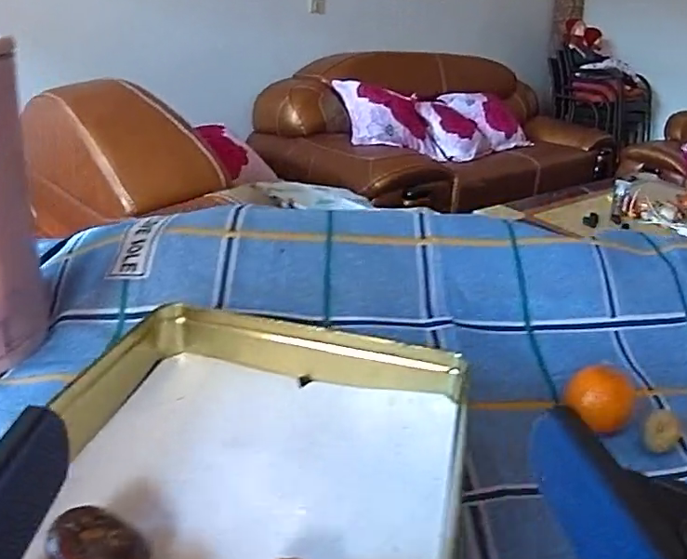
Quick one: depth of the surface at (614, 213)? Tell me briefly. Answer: 1.79 meters.
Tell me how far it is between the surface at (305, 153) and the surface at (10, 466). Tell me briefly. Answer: 2.38 meters
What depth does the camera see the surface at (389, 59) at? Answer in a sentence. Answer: It's about 2.92 meters away.
